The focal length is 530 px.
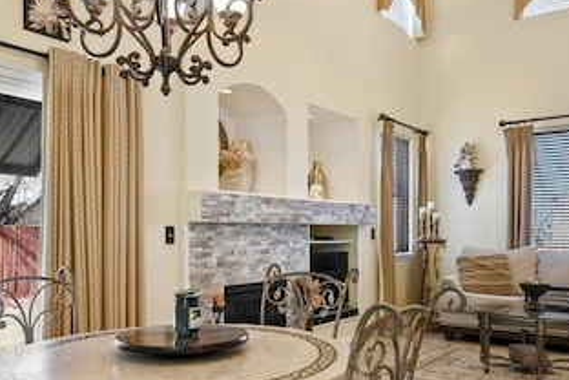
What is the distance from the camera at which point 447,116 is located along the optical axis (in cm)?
683

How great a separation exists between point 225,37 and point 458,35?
18.1ft

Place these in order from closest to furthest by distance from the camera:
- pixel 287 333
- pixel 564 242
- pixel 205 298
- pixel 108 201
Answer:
pixel 287 333
pixel 108 201
pixel 205 298
pixel 564 242

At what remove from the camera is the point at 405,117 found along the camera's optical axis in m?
6.66

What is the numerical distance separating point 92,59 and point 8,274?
132cm

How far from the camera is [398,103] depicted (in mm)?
6532

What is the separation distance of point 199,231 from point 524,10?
16.2 feet

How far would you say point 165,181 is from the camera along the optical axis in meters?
3.64

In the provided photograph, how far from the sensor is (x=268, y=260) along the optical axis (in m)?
4.43

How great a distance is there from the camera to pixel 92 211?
3015mm

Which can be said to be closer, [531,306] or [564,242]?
[531,306]

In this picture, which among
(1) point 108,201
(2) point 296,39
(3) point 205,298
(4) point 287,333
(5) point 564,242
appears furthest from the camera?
(5) point 564,242

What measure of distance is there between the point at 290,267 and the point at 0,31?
9.08ft

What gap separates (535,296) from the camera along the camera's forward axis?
4323 mm

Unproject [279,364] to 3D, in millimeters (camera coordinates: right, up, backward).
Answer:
(-12, -538, -1590)

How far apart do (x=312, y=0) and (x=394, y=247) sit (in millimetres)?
2811

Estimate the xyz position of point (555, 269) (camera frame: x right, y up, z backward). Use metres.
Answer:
(2.87, -0.85, -5.48)

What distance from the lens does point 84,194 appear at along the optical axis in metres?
3.00

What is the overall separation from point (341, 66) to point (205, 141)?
2.20 meters

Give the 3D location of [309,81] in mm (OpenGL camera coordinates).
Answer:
(237, 973, -5042)

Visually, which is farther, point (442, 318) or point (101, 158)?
point (442, 318)

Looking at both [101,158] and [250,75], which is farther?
[250,75]

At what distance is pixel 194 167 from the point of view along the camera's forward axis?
381 centimetres
